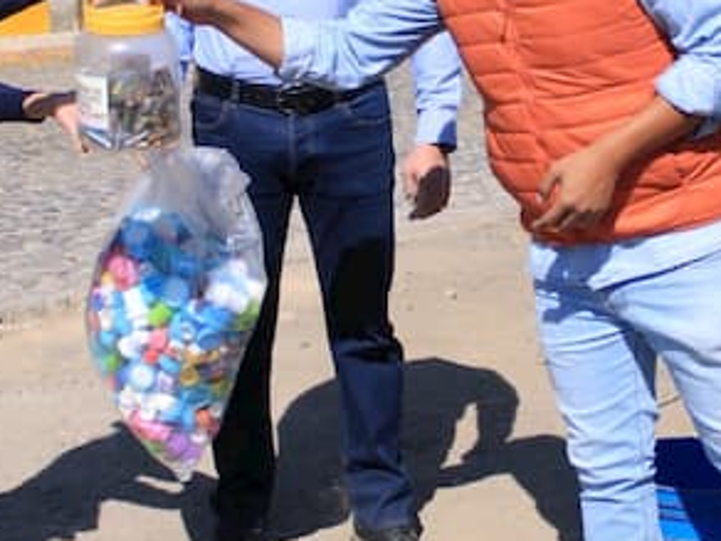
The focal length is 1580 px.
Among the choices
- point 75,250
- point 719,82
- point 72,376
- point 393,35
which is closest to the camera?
point 719,82

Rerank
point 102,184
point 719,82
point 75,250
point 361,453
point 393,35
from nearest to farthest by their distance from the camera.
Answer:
1. point 719,82
2. point 393,35
3. point 361,453
4. point 75,250
5. point 102,184

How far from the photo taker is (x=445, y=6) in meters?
3.39

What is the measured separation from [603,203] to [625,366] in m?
0.48

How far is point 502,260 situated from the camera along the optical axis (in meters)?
7.81

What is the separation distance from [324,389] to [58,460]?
108 centimetres

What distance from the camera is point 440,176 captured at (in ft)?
14.0

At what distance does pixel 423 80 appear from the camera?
174 inches

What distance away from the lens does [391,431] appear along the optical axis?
4463mm

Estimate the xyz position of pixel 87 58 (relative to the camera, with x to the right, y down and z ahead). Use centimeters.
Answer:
(-61, -48, 360)

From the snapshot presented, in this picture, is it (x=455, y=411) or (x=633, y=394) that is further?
(x=455, y=411)

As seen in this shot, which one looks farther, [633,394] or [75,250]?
[75,250]

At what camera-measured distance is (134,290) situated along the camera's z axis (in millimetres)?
3941

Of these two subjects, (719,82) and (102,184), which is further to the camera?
(102,184)

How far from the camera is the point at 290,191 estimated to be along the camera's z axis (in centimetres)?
434

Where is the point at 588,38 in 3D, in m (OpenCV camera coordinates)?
(0.46, -0.47, 3.13)

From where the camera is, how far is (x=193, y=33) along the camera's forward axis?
4370 millimetres

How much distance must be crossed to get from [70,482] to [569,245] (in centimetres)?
240

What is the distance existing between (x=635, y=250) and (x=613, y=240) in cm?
5

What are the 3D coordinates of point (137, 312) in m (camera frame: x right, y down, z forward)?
(-0.54, 0.10, 3.93)

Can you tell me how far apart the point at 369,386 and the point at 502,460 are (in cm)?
92

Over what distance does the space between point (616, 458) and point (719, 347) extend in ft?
1.36

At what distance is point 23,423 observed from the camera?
224 inches
